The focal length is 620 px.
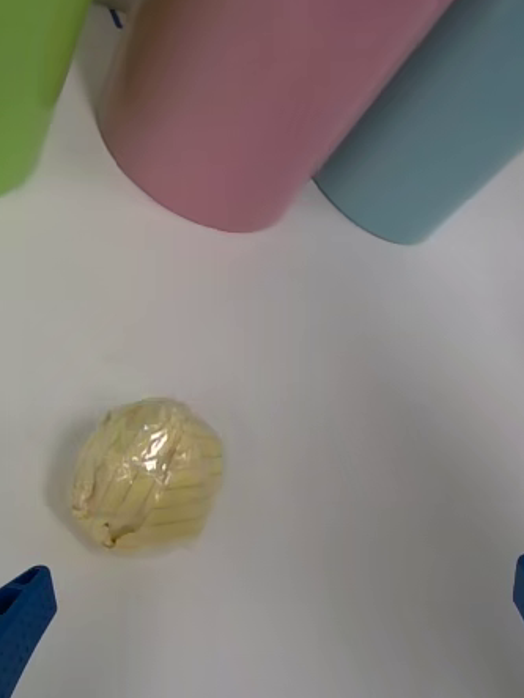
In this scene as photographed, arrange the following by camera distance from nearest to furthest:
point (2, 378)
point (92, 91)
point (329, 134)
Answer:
point (2, 378), point (329, 134), point (92, 91)

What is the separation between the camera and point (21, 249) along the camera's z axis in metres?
0.343

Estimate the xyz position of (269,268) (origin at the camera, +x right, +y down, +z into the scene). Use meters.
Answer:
(0.006, -0.055, 0.435)

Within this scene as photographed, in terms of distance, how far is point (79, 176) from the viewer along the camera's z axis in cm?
39.5

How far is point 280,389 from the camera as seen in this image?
377 mm

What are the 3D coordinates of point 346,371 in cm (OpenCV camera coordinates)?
(5.7, 1.6, 41.4)

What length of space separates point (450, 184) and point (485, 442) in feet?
0.651

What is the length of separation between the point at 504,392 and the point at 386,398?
0.137 metres

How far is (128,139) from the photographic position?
40.2 centimetres

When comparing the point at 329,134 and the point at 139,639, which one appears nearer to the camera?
the point at 139,639

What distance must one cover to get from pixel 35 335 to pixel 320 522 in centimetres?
18.0

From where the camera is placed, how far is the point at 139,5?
370 millimetres

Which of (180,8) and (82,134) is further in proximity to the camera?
(82,134)

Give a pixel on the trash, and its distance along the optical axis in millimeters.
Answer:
[145,473], 245 millimeters

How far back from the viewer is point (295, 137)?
1.230 ft

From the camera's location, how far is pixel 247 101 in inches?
13.90

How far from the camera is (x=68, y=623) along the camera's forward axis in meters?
0.251

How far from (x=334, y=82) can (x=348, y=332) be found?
6.43 inches
